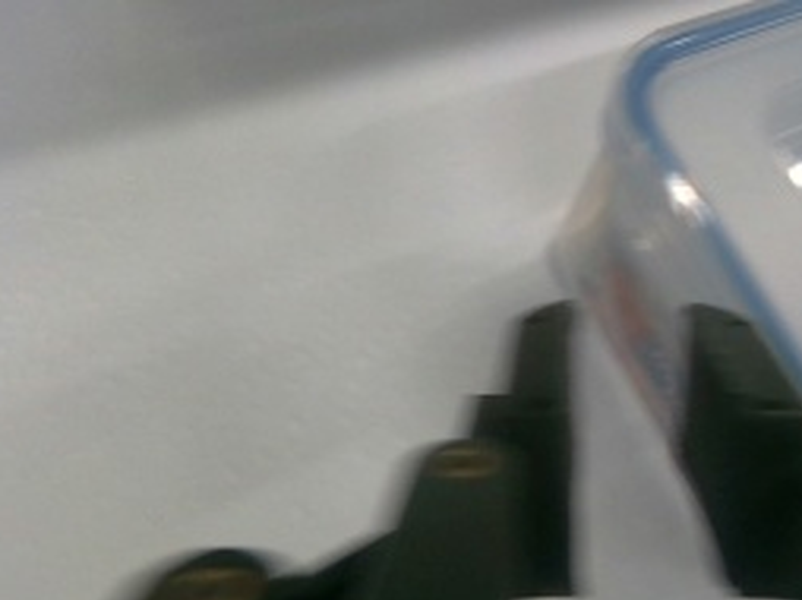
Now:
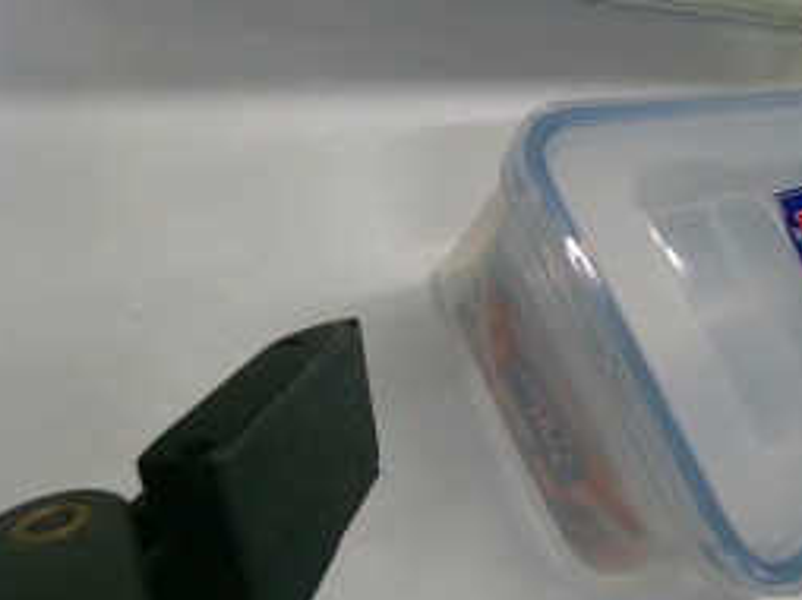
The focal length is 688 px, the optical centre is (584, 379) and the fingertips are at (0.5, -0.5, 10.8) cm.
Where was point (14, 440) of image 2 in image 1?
[169, 477]
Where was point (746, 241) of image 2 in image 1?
out of view
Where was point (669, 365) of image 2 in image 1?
out of view
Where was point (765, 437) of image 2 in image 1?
out of view
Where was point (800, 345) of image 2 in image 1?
out of view
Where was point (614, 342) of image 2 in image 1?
[740, 296]
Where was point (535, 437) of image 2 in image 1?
[674, 418]
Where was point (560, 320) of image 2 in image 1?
[683, 284]
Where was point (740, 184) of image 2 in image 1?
out of view
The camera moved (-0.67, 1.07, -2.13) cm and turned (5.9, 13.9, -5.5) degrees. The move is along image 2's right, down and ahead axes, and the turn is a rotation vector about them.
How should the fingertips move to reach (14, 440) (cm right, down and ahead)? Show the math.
Match in image 1: (169, 477)
Lens distortion: small
Without the rotation = (169, 477) rotated by (-5.9, -13.9, 5.5) degrees = (-130, 521)
Parallax in x = -130 - 14 = -144 px
Pixels from centre = -130 - 584 = -714 px
Depth = (focal length * move right - pixels from centre * move ahead) / parallax = (688 * (-0.67) - (-714) * (-2.13)) / (-144) = (-460.96 - 1520.82) / (-144) = -1981.78 / (-144) = 13.8 cm
Right of the camera: about -11.6 cm
Down from the camera: about 1.2 cm
From the fingertips = (right, down, depth) - fingertips = (-11.6, 1.2, 13.8) - (0.5, -0.5, 10.8) = (-12.1, 1.7, 3.0) cm
Between the fingers? no
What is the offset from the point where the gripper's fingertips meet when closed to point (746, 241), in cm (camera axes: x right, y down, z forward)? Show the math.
Match in image 1: out of view, so can't triangulate
Depth by eye: about 17.7 cm
Right of the camera = (x - centre x) * depth / focal length = (746 - 584) * 17.7 / 688 = 4.2 cm
Down from the camera = (y - centre y) * depth / focal length = (241 - 379) * 17.7 / 688 = -3.6 cm
From the fingertips = (right, down, depth) - fingertips = (4.2, -3.6, 17.7) - (0.5, -0.5, 10.8) = (3.7, -3.1, 6.9) cm
Between the fingers? no
